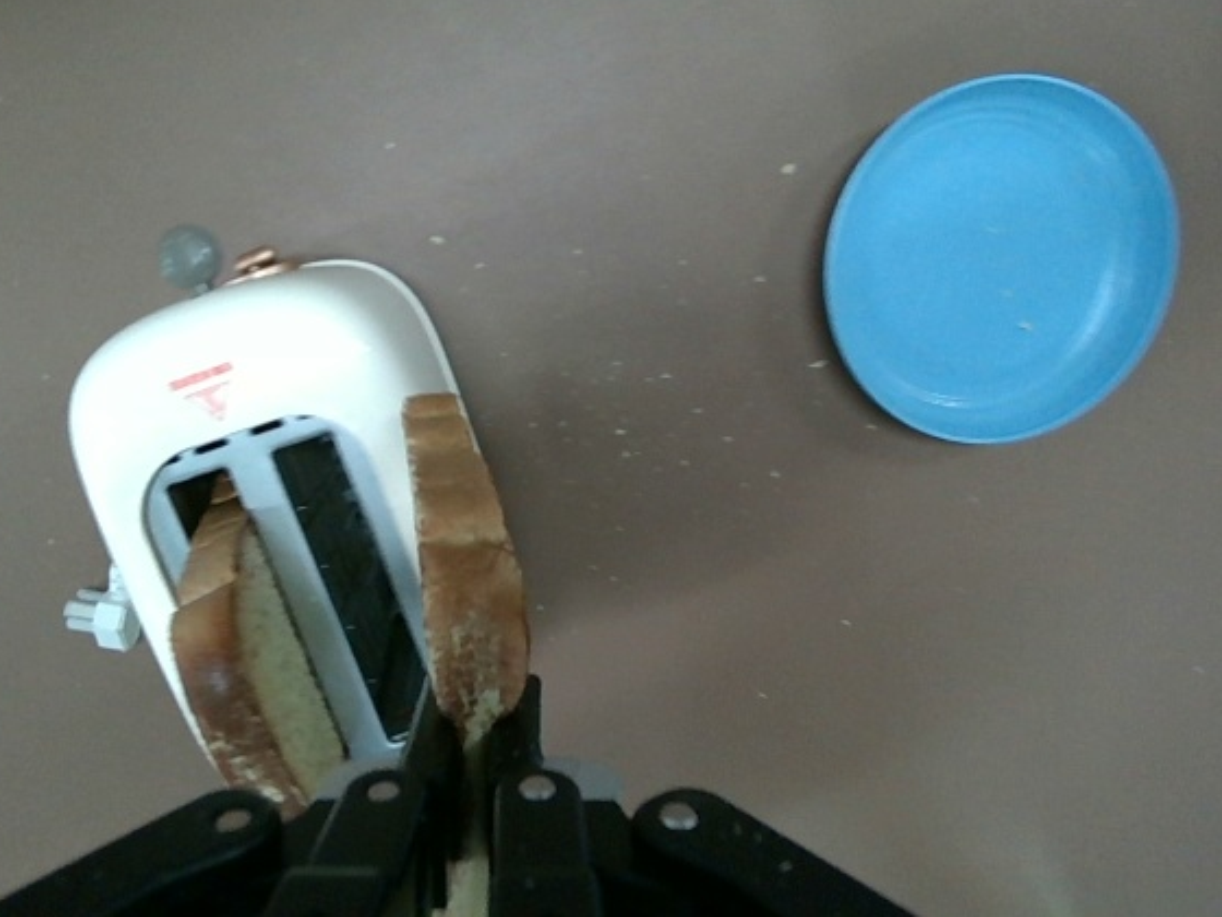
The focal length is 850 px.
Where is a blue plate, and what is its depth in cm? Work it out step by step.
Position in the image: (1002, 239)
Opposite edges: (1001, 77), (1001, 442)
Span in the image = 442 − 77 = 365 px
Actual span ≈ 19.8 cm
Depth = focal length × actual span ÷ span in the image = 850 × 19.8 ÷ 365 = 46.1 cm
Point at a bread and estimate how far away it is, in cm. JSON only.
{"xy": [267, 725], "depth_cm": 26.0}
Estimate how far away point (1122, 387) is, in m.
0.499
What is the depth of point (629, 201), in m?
0.459
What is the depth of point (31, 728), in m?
0.491
